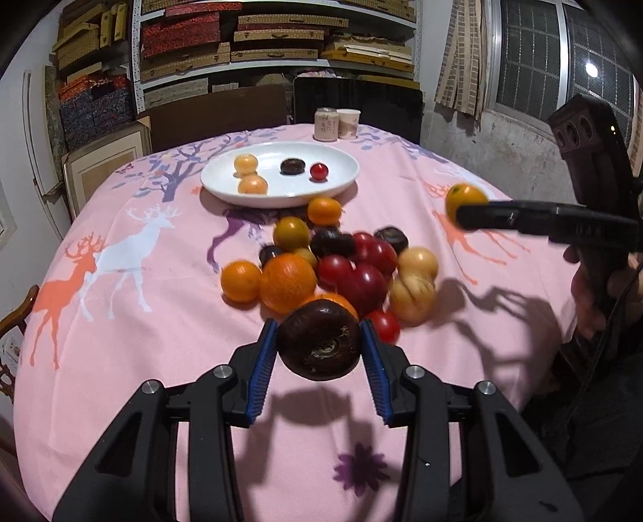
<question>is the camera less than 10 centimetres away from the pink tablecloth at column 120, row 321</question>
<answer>No.</answer>
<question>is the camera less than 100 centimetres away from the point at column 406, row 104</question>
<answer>No.</answer>
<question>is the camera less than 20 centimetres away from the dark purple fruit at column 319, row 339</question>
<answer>Yes.</answer>
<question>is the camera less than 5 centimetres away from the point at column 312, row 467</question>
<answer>No.</answer>
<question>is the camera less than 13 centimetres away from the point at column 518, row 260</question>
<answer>No.</answer>
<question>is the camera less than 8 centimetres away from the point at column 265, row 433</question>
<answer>No.</answer>
